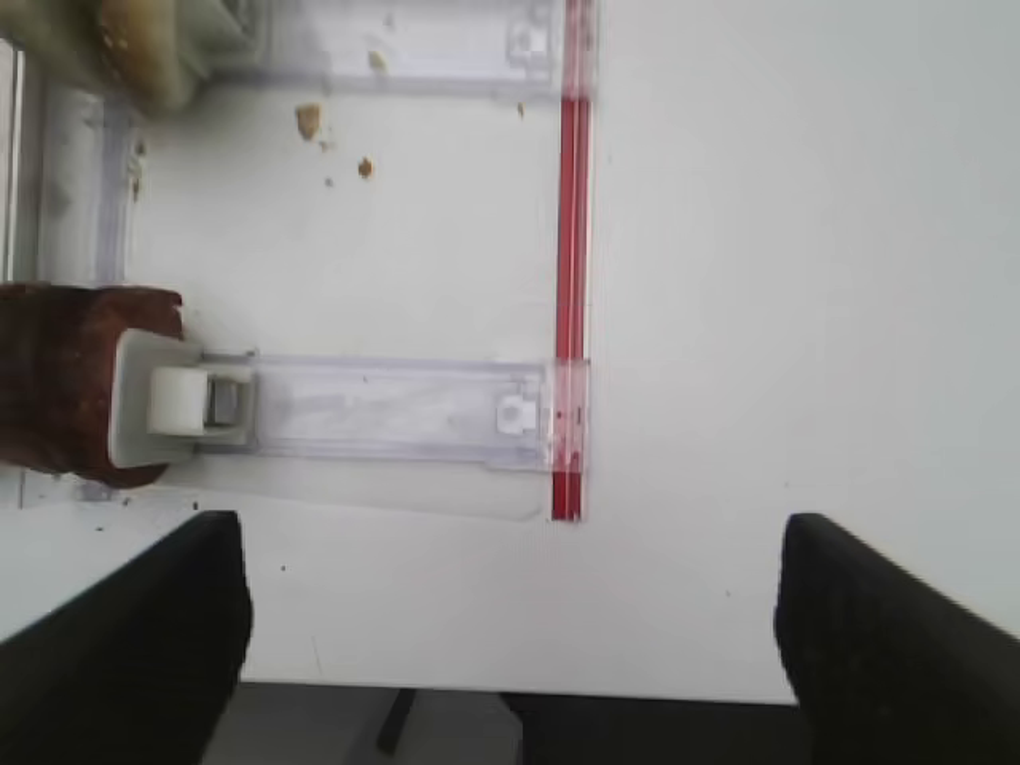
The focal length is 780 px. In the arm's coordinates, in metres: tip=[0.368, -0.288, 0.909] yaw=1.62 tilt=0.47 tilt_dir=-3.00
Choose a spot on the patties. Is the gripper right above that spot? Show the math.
Patties: pixel (72, 399)
Going straight down, the gripper lands at: (528, 492)
Offset right in the image: about -0.122 m
Offset up in the image: about 0.029 m
Image right, in the arm's axes = (cos(yaw), sin(yaw)) = (cos(1.62), sin(1.62)) = (-0.049, 0.999)
Image up, in the arm's axes = (-sin(yaw), cos(yaw)) = (-0.999, -0.049)
Move = offset right * image right + offset up * image up = -0.122 * (-0.049, 0.999) + 0.029 * (-0.999, -0.049) = (-0.023, -0.123) m
Target = tip + move = (0.368, -0.288) + (-0.023, -0.123) = (0.345, -0.411) m
Length of the move = sqrt((-0.023)^2 + (-0.123)^2) = 0.125 m
Lined up (within 0.02 m)? 0.125 >= 0.02, so no
